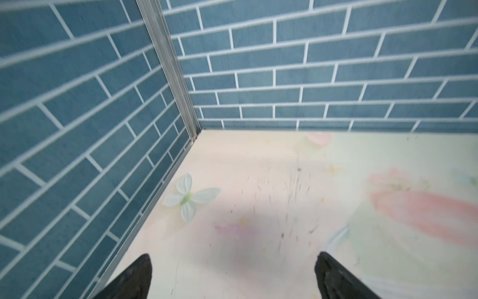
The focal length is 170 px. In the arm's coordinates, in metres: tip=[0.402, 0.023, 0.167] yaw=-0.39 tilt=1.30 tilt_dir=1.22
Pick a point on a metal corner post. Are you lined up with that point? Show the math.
Metal corner post: pixel (170, 67)
Going straight down, the gripper lands: below the image
Offset right in the image ~ -0.147 m
Offset up in the image ~ 0.421 m
Image right, in the arm's axes = (cos(yaw), sin(yaw)) = (cos(-0.39), sin(-0.39)) = (0.925, -0.380)
Image up, in the arm's axes = (-sin(yaw), cos(yaw)) = (0.380, 0.925)
Move = offset right * image right + offset up * image up = -0.147 * (0.925, -0.380) + 0.421 * (0.380, 0.925) = (0.024, 0.445) m
Goal = tip + move = (0.402, 0.023) + (0.024, 0.445) = (0.426, 0.468) m
Distance to move = sqrt(0.024**2 + 0.445**2) = 0.446 m
Lined up (within 0.02 m)? 0.446 >= 0.02, so no
